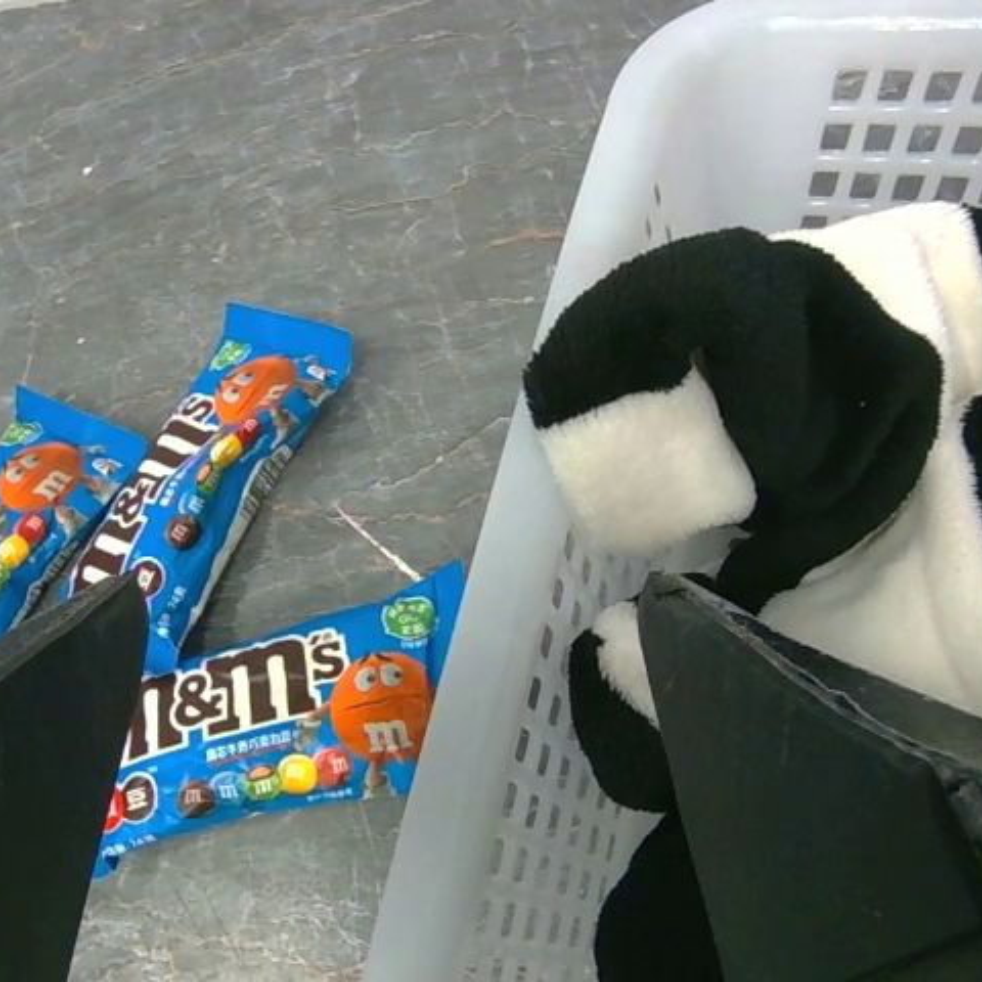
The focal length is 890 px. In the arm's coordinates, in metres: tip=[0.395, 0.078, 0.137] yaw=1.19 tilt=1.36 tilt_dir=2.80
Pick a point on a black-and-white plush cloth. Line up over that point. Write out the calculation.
Black-and-white plush cloth: at (948, 393)
Where the gripper would land: (484, 740)
Offset right in the picture ≈ 0.108 m
Offset up in the picture ≈ 0.045 m
Picture right, in the arm's axes = (cos(yaw), sin(yaw)) = (cos(1.19), sin(1.19)) = (0.372, 0.928)
Picture up, in the arm's axes = (-sin(yaw), cos(yaw)) = (-0.928, 0.372)
Move = offset right * picture right + offset up * picture up = 0.108 * (0.372, 0.928) + 0.045 * (-0.928, 0.372) = (-0.002, 0.117) m
Goal = tip + move = (0.395, 0.078) + (-0.002, 0.117) = (0.393, 0.195) m
Length of the move = sqrt((-0.002)^2 + 0.117^2) = 0.117 m
Lined up already (within 0.02 m)? 0.117 >= 0.02, so no
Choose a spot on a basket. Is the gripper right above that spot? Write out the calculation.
Basket: at (815, 111)
Where the gripper would land: (484, 740)
Offset right in the picture ≈ 0.101 m
Offset up in the picture ≈ 0.132 m
Picture right, in the arm's axes = (cos(yaw), sin(yaw)) = (cos(1.19), sin(1.19)) = (0.372, 0.928)
Picture up, in the arm's axes = (-sin(yaw), cos(yaw)) = (-0.928, 0.372)
Move = offset right * picture right + offset up * picture up = 0.101 * (0.372, 0.928) + 0.132 * (-0.928, 0.372) = (-0.085, 0.143) m
Goal = tip + move = (0.395, 0.078) + (-0.085, 0.143) = (0.310, 0.221) m
Length of the move = sqrt((-0.085)^2 + 0.143^2) = 0.166 m
Lined up (within 0.02 m)? 0.166 >= 0.02, so no
